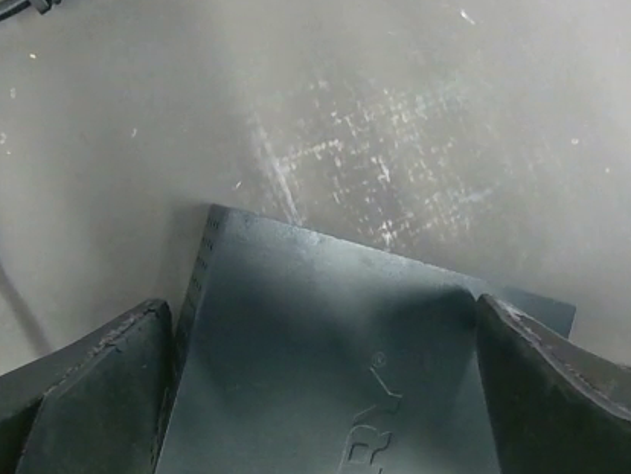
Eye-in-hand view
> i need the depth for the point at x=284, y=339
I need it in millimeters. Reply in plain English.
The depth of the point at x=284, y=339 is 139 mm.
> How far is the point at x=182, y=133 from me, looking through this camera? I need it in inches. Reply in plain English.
Relative to the camera, the point at x=182, y=133 sits at a depth of 5.9 in.
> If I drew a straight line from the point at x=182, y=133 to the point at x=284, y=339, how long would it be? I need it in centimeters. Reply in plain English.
The Euclidean distance from the point at x=182, y=133 to the point at x=284, y=339 measures 5.7 cm.
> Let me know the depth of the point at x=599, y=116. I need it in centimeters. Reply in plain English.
The point at x=599, y=116 has a depth from the camera of 18.6 cm.
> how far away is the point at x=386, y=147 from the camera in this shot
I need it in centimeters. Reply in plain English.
Relative to the camera, the point at x=386, y=147 sits at a depth of 16.6 cm.
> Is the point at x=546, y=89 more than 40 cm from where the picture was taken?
No.
